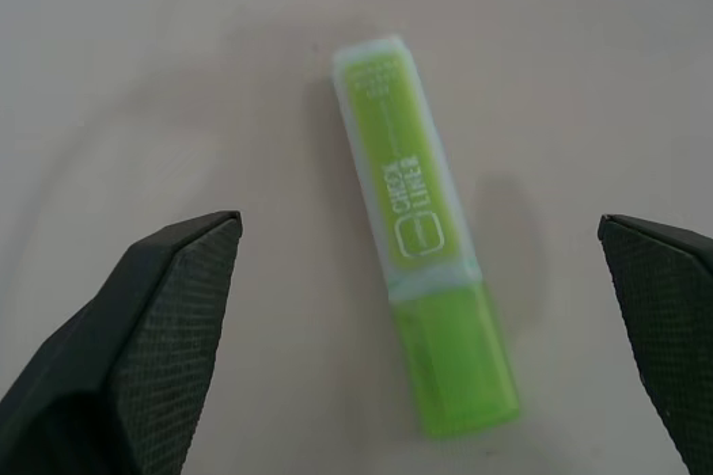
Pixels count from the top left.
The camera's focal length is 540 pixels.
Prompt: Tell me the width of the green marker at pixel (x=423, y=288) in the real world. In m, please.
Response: Roughly 0.022 m.

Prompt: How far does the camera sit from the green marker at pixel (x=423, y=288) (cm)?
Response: The depth is 12.4 cm.

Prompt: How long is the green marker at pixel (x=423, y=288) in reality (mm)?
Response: close to 103 mm

